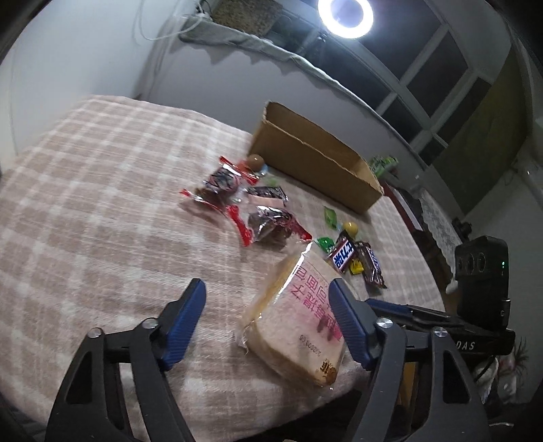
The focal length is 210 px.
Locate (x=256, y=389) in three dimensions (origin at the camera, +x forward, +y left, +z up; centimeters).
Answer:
(11.9, 0.8, -12.0)

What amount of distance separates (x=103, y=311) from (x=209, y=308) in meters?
0.083

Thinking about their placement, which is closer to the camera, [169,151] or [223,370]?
[223,370]

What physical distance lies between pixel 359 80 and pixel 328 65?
0.304 m

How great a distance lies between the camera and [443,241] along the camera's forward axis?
0.948 meters

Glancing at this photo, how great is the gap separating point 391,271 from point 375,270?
0.296 ft

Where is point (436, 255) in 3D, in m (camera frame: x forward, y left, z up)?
(1.217, -1.305, -0.224)

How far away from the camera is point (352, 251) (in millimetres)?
244

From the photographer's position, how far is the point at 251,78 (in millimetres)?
614

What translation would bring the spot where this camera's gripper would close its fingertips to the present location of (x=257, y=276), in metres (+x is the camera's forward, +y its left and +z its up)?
(0.057, 0.009, -0.011)

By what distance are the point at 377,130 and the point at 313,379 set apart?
1.049 metres

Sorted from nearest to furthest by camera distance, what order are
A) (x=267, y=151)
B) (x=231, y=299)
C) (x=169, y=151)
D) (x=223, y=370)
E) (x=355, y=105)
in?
(x=223, y=370) → (x=231, y=299) → (x=169, y=151) → (x=267, y=151) → (x=355, y=105)

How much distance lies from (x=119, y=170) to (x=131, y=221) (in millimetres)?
72

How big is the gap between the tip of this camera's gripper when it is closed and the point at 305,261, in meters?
0.045

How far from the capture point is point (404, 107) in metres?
1.419

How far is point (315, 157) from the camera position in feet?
0.980

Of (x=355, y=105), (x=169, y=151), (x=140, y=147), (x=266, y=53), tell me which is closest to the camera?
(x=140, y=147)

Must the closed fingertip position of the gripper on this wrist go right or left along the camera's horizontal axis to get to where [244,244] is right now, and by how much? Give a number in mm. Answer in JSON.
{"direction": "left", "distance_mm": 20}

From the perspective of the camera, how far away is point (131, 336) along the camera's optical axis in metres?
0.061

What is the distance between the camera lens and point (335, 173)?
316 mm

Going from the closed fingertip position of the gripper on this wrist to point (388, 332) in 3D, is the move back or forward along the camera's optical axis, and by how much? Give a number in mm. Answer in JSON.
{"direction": "back", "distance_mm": 65}

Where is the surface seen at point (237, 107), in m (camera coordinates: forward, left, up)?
(0.696, 0.115, 0.450)

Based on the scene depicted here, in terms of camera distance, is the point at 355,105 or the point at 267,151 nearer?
the point at 267,151

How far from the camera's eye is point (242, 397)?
4.37 inches

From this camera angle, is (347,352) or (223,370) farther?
(347,352)

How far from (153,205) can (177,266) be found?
68mm

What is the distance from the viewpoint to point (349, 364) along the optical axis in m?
0.166
